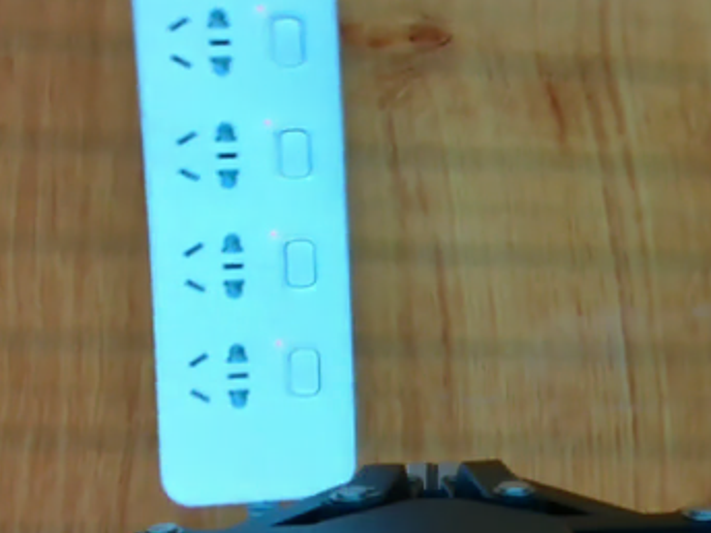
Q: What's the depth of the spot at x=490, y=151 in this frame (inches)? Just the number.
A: 15.1
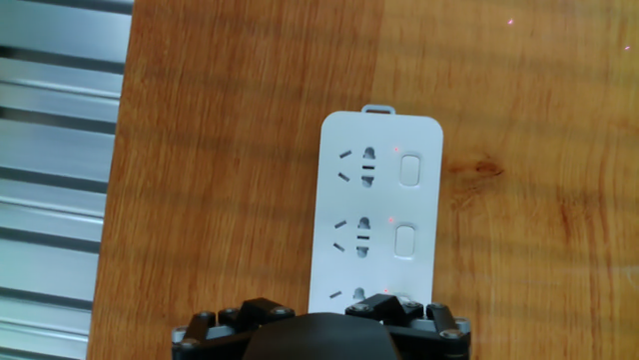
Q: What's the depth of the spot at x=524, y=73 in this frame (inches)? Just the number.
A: 11.6
